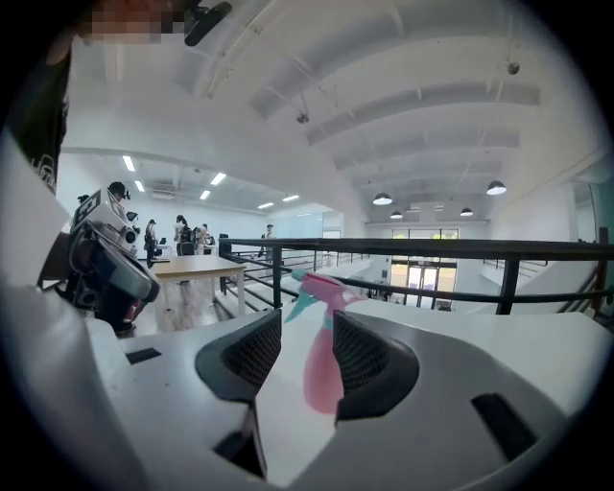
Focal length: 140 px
farther from lens, pixel [268, 162] or pixel [411, 262]: pixel [411, 262]
distance from camera to pixel [277, 185]: 10.8 feet
greater camera distance (pixel [321, 120], pixel [202, 127]): pixel [321, 120]
camera range to pixel [350, 131]: 10.6 feet
distance from camera to pixel [301, 213]: 22.1 feet
spatial distance pixel [350, 131] to pixel [321, 120]: 2.8 feet
measured distance pixel [301, 213] to pixel [277, 185]: 11.4 feet
